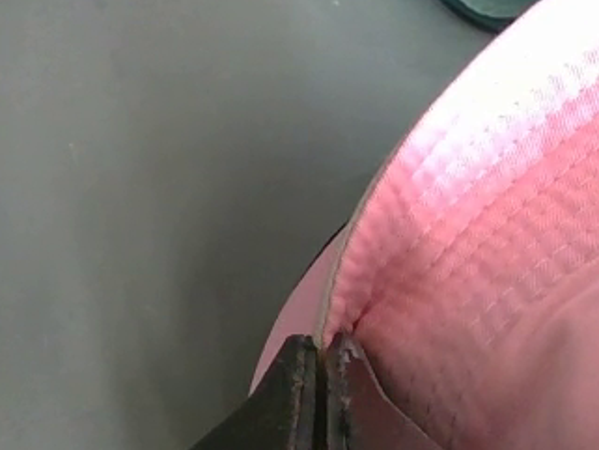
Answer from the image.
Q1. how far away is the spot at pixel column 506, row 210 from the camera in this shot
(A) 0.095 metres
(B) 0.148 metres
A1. (B)

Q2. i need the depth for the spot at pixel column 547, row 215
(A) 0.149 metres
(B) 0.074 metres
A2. (A)

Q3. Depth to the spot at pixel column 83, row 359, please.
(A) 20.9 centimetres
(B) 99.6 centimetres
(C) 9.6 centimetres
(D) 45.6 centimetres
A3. (A)

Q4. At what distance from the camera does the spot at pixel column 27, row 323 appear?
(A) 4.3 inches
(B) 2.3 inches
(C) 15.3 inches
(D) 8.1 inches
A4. (D)

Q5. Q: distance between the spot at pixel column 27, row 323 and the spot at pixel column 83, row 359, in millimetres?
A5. 18 millimetres.

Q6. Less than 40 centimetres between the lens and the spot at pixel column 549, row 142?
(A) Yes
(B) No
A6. (A)

